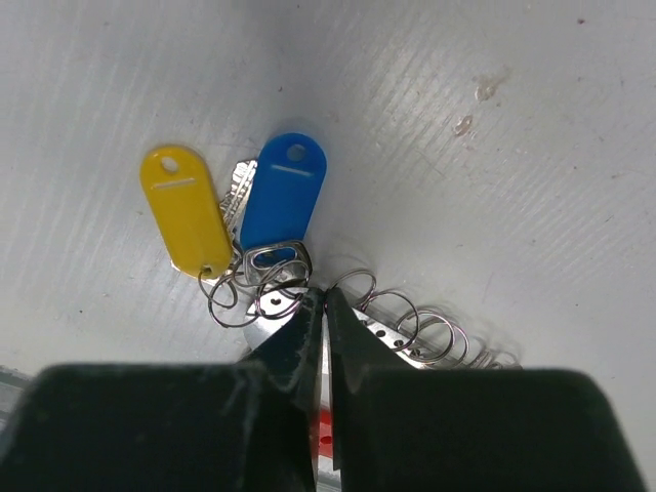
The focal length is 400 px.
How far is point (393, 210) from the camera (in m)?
0.140
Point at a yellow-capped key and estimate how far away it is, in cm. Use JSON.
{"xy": [176, 181], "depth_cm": 12.9}
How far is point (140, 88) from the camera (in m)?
0.116
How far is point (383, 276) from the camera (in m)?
0.155
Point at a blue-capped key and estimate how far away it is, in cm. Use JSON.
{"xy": [290, 173], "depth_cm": 12.9}
